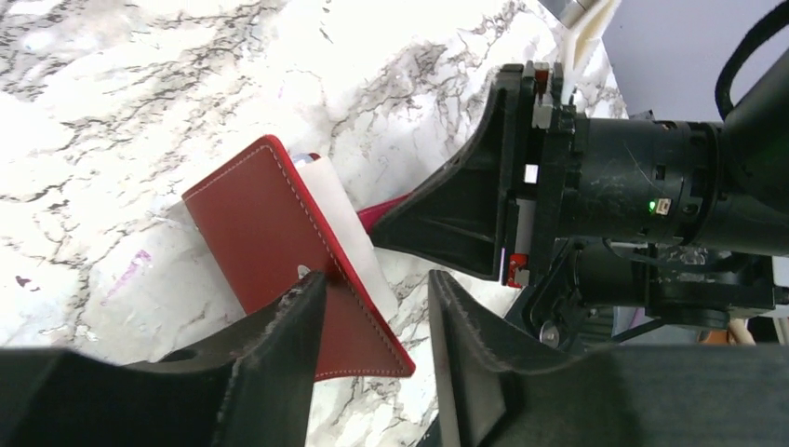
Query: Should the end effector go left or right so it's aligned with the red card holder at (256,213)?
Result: It's left for the red card holder at (256,213).
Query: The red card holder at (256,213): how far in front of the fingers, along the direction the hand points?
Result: 0.9 in forward.
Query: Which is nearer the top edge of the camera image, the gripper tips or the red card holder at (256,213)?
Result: The red card holder at (256,213) is nearer the top of the camera image than the gripper tips.
